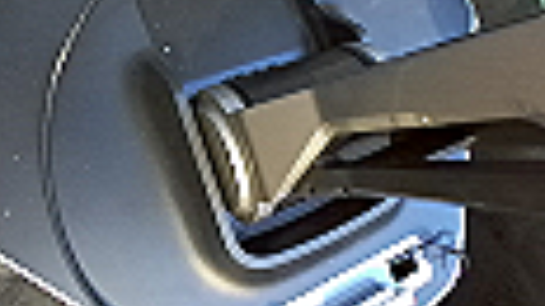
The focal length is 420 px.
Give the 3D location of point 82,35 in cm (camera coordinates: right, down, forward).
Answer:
(-17.3, -10.6, 37.5)

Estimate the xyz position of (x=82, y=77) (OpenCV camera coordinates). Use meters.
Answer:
(-0.171, -0.068, 0.371)

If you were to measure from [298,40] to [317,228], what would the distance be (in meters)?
0.204

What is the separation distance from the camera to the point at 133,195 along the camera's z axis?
1.229 feet

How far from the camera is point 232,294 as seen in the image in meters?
0.398

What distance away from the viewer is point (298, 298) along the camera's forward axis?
0.422m

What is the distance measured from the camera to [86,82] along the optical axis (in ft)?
1.222

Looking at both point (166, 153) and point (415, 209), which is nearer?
point (166, 153)

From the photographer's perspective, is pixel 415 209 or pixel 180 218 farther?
pixel 415 209

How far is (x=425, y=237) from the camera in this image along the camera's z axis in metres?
0.486

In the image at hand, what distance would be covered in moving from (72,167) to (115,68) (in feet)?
0.323

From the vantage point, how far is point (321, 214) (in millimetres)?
446

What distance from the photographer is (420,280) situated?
0.480 m

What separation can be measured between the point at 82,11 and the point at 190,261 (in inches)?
9.81

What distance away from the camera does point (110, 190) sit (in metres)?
0.368

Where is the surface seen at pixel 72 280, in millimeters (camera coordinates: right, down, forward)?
(-171, 109, 348)

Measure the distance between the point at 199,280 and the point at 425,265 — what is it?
25.9 cm

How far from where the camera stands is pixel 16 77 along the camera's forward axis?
0.349 m

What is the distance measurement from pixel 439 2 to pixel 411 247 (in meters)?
0.295

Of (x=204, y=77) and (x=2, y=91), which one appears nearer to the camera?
(x=2, y=91)

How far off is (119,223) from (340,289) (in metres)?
0.234
